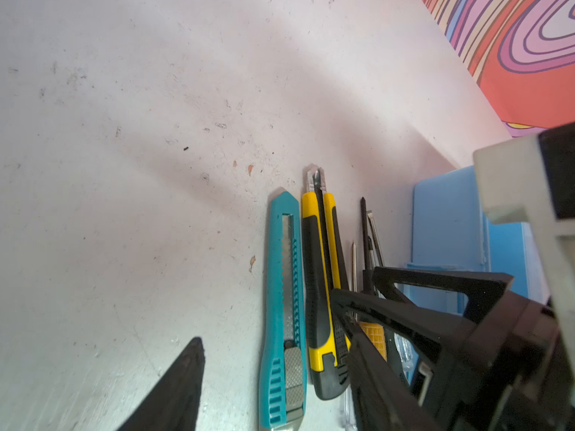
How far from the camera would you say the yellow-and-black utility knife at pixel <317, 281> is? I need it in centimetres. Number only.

18.9

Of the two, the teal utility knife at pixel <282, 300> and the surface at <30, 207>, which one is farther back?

teal utility knife at pixel <282, 300>

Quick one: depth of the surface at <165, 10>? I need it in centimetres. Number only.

16.2

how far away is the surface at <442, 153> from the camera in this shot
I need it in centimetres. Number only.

37.9

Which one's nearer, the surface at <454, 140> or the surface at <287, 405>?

surface at <287, 405>

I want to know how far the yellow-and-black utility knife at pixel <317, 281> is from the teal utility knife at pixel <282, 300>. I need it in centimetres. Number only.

2.9

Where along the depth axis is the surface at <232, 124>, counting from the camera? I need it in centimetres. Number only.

18.2

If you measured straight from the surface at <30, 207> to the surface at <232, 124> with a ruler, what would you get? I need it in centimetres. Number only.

12.3

